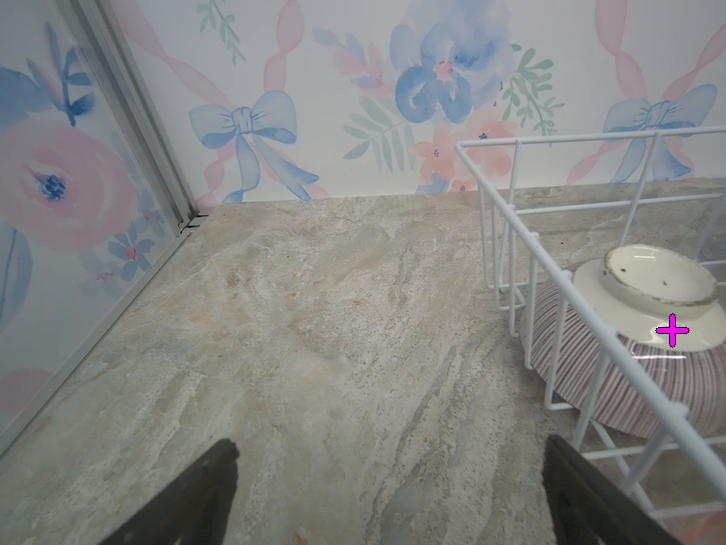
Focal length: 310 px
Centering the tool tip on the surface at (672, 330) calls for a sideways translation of 5 inches right.
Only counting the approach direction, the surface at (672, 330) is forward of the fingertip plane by 2 inches.
